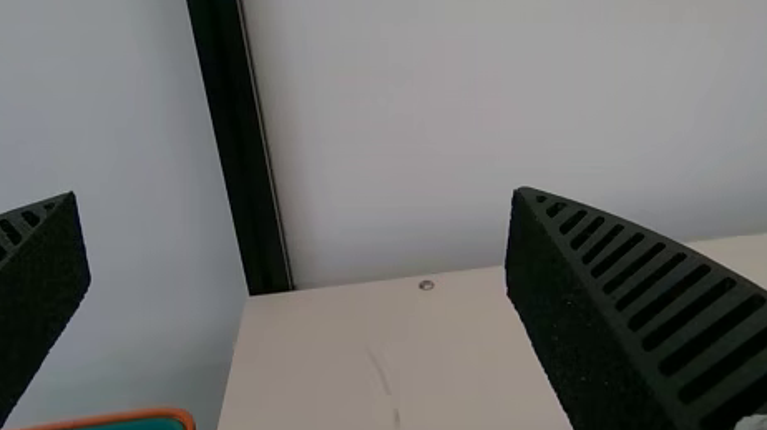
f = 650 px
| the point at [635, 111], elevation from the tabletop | 12cm. |
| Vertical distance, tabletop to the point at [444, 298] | 0cm. |
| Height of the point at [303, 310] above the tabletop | 0cm. |
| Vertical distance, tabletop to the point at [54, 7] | 28cm. |
